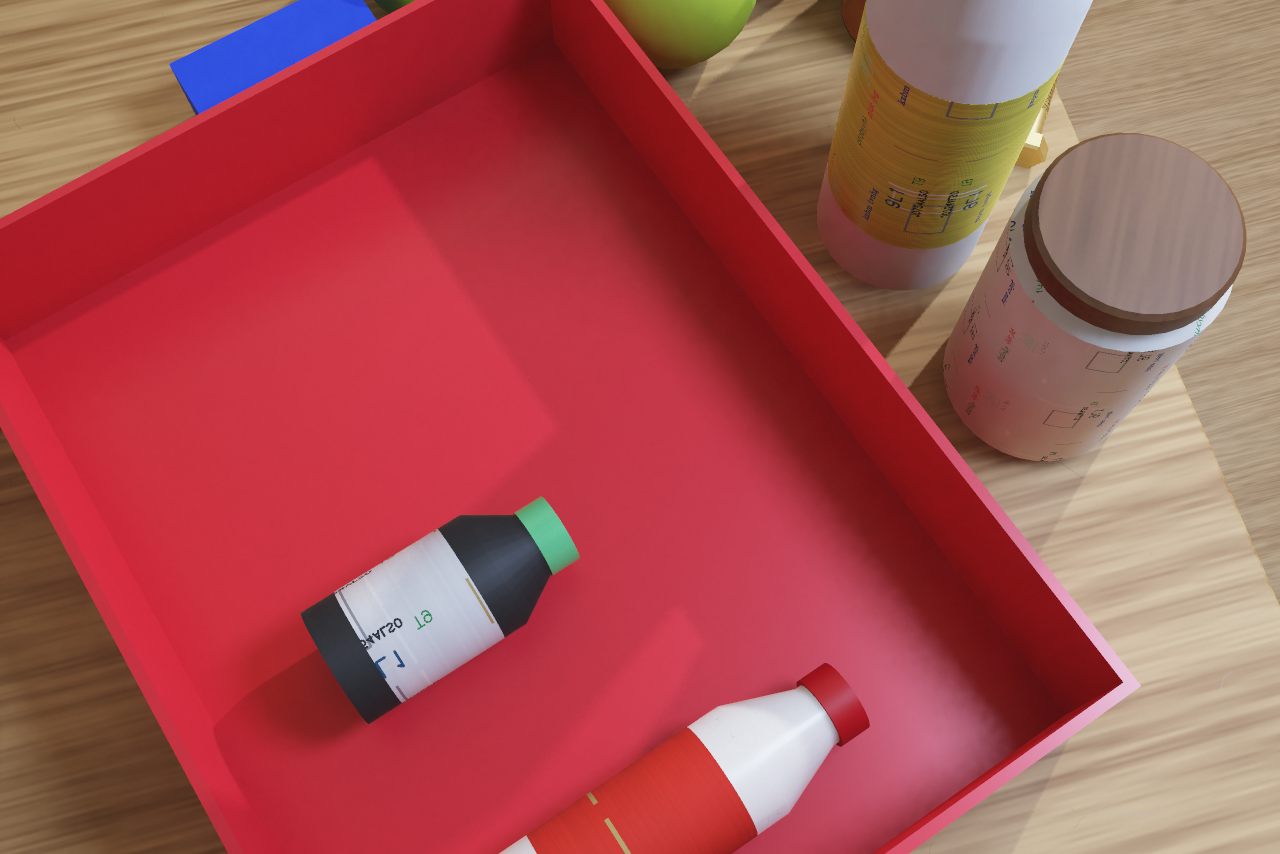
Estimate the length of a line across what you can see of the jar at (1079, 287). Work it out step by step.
Physical span ≈ 7.9 cm
Endpoints: (1008, 223), (1168, 368)
Span in the image = √((1168 - 1008)² + (368 - 223)²) = 216 px
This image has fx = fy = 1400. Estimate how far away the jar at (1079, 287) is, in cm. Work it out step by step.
Depth = focal length · physical span / span in the image = 1400 · 7.9 / 216 = 51.2 cm
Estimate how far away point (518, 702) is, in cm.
57.2
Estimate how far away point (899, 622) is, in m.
0.584
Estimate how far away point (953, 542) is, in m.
0.577
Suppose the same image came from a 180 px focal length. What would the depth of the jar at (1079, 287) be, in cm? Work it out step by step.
Depth = focal length · physical span / span in the image = 180 · 7.9 / 216 = 6.6 cm
